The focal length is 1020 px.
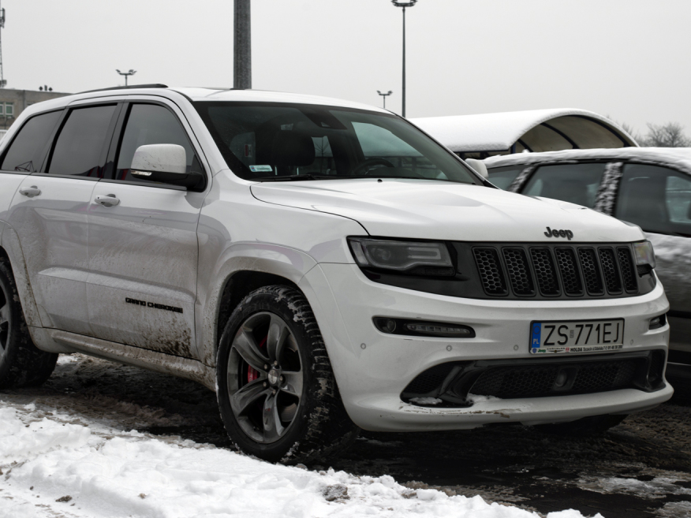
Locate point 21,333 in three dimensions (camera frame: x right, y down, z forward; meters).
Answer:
(-1.98, 0.45, 6.34)

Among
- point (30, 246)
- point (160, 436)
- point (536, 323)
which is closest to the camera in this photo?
point (536, 323)

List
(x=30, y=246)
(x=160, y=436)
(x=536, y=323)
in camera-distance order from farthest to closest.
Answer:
(x=30, y=246)
(x=160, y=436)
(x=536, y=323)

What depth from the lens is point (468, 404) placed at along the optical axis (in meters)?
4.15

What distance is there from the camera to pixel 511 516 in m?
3.47

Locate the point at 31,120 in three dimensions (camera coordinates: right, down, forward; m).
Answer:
(-2.08, -0.92, 6.85)

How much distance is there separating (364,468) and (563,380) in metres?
0.96

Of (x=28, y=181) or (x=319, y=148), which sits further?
(x=28, y=181)

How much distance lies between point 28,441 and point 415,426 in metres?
1.75

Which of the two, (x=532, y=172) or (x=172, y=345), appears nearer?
(x=172, y=345)

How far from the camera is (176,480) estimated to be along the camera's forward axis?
3.99 metres

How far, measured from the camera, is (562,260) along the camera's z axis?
4.41 meters

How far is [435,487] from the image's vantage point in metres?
4.18

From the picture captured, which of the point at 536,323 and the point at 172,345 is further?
the point at 172,345

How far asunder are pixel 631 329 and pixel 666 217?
195 cm

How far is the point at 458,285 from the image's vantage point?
415 cm

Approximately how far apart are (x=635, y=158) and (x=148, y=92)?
314cm

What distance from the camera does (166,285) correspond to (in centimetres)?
513

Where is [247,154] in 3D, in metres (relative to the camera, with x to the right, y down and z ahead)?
(-0.49, -0.53, 5.15)

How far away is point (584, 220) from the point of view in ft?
15.4

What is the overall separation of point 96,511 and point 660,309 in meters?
2.67

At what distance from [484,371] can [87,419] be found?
2449 millimetres

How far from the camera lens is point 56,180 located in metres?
6.12
